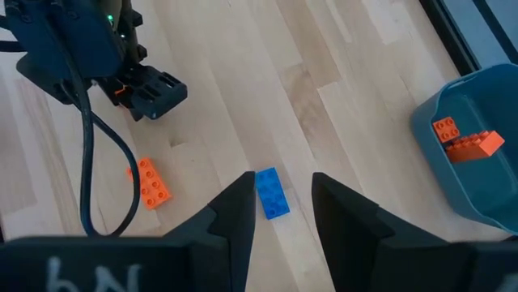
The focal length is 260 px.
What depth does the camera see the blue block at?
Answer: 357 mm
